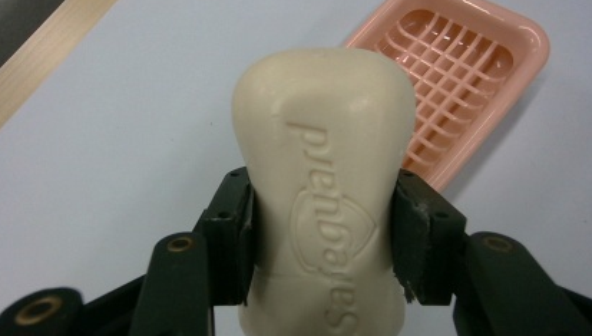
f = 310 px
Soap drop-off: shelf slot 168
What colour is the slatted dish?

The slatted dish is pink.

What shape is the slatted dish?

Rectangular with rounded corners

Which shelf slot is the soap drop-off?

Slot 168

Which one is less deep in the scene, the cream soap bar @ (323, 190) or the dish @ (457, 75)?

The cream soap bar.

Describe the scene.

A black gripper holds a cream bar of soap with raised lettering on it. Behind it, a pink slatted plastic dish sits on a pale surface. A strip of light wood-like edging shows in the upper left corner.

